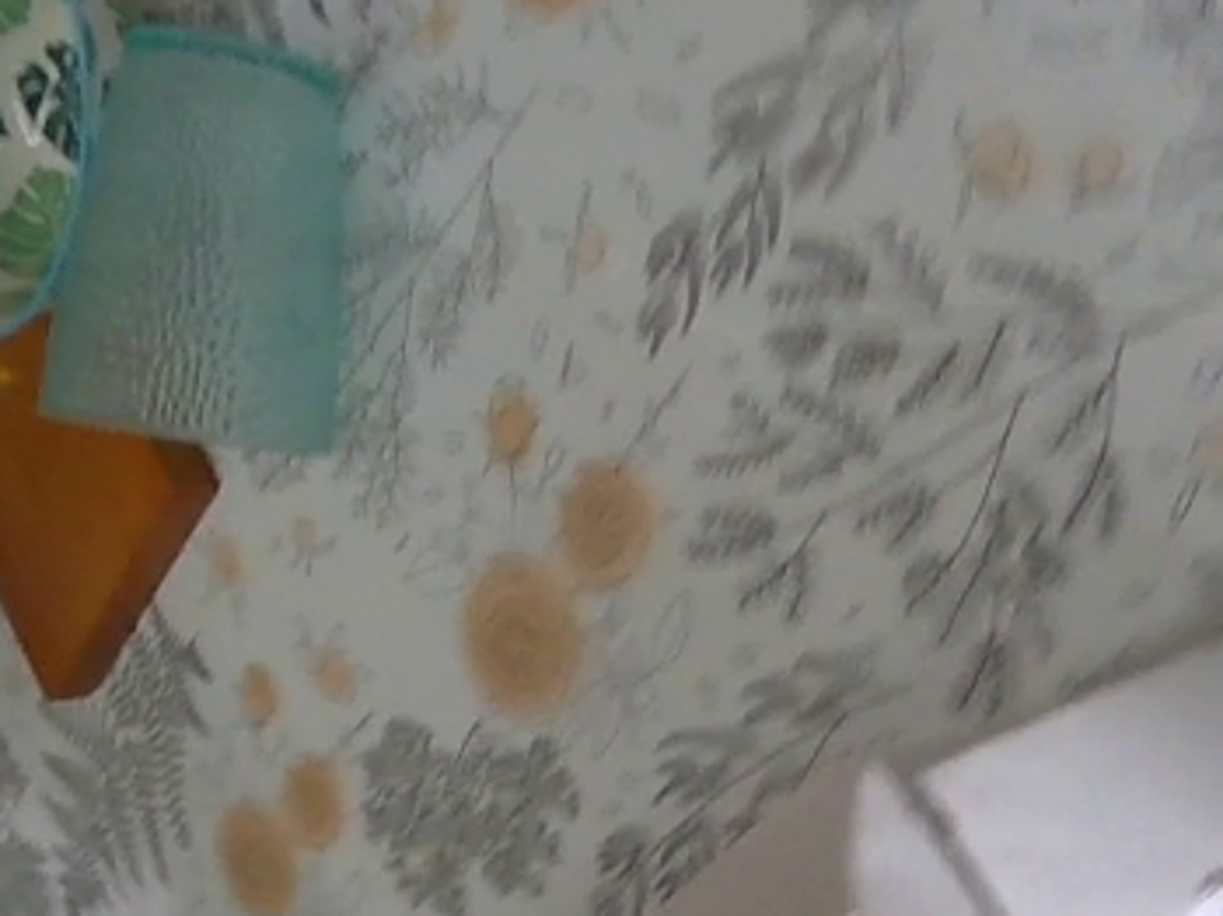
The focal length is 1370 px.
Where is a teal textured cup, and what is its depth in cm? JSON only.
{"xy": [204, 291], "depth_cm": 32.8}
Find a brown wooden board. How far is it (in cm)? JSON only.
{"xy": [78, 519], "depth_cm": 45.6}
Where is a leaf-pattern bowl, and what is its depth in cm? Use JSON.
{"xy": [1, 36], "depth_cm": 42.5}
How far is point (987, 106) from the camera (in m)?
0.251
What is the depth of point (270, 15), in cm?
38.4
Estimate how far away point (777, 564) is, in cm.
29.5
